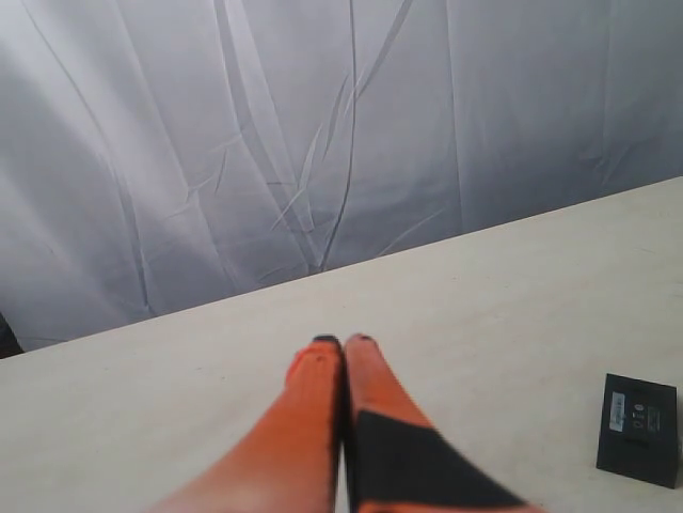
what is distance of the surface at 361,208 to the camera
In cm, please.
84.8
what is distance of the surface at 510,104 to the camera
In cm, please.
80.7
what is distance of the surface at 334,451 to the camera
In cm, please.
8.2
what is distance of the surface at 297,141 to the camera
In cm, please.
76.9
what is distance of the surface at 117,184 to the camera
In cm, please.
73.0
what is distance of the surface at 274,92 to the camera
In cm, please.
72.6
Where along the depth axis is the surface at 562,444, counting from the camera? In cm, please.
44.1
